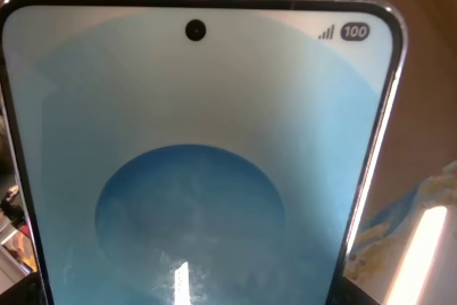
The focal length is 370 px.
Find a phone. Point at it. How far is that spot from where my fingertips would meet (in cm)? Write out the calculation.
Where the fingertips would meet: pixel (184, 291), depth ≈ 9.5 cm
Phone: pixel (196, 104), depth ≈ 7.1 cm
Forward = object depth - fingertip depth = 7.1 - 9.5 = -2.4 cm
Right of the fingertips ≈ 0.2 cm
Down from the fingertips ≈ -4.5 cm
Total distance = √(forward² + right² + down²) = √((-2.4)² + 0.2² + (-4.5)²) = 5.1 cm
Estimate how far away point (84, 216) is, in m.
0.08
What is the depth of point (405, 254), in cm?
218.1
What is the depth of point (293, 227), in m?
0.08
